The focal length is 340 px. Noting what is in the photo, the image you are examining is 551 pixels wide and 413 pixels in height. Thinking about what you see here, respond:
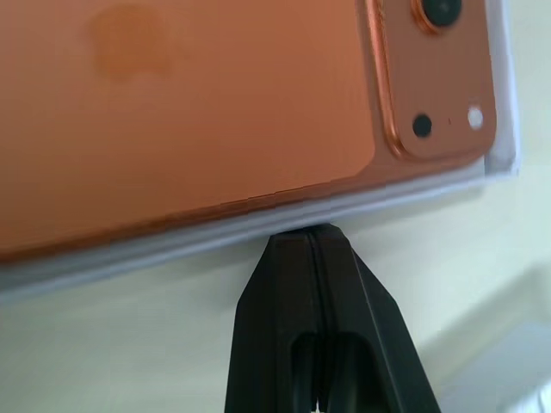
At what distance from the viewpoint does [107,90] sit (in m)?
0.066

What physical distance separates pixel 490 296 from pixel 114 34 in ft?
0.479

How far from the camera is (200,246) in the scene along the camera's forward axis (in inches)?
3.07

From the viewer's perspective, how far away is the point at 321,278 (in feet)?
0.219

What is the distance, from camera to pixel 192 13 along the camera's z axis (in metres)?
0.068

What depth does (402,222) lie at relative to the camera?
0.360 ft

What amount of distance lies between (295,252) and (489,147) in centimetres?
7.5

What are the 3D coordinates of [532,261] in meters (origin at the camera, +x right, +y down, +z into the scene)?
(0.105, 0.022, 0.134)

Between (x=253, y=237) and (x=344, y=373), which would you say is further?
(x=253, y=237)

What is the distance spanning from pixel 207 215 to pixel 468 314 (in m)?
0.107

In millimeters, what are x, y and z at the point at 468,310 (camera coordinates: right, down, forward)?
(73, 38, 124)

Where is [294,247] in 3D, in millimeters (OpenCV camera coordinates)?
(5, 9, 71)

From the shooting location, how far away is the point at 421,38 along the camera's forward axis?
89mm

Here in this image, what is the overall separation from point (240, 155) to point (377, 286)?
39mm

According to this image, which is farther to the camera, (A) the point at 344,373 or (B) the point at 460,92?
(B) the point at 460,92

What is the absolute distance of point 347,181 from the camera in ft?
0.275

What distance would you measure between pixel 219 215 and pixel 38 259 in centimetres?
3.8

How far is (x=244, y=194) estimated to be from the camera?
7.6 centimetres

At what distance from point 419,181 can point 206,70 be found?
62mm

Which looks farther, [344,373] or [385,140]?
[385,140]

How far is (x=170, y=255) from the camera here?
0.251ft
